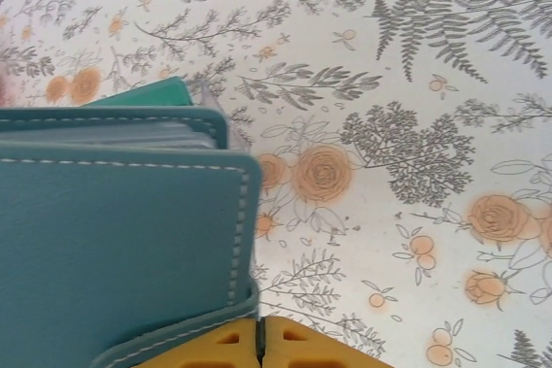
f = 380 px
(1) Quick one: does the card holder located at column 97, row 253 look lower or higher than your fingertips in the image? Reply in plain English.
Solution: In the image, the card holder located at column 97, row 253 appears higher than the fingertips.
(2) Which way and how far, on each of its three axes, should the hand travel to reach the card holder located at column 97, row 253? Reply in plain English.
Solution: 3 cm left, 3 cm up and 1 cm back, relative to the hand.
